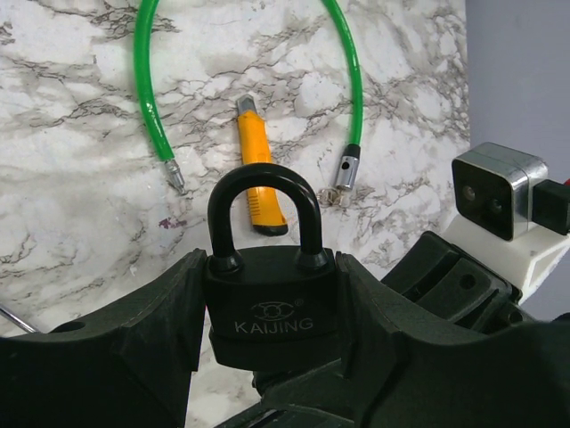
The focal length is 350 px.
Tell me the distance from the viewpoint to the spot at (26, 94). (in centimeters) The spot at (26, 94) sits about 24.2 centimeters away.
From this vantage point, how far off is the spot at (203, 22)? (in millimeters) It's about 320 millimeters away.
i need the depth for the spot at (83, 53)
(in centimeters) Approximately 26.2 centimeters.
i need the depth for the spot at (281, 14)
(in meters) 0.375 meters.
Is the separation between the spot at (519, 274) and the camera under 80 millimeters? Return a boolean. false
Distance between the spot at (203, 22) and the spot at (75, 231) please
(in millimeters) Around 216 millimeters, point to point.
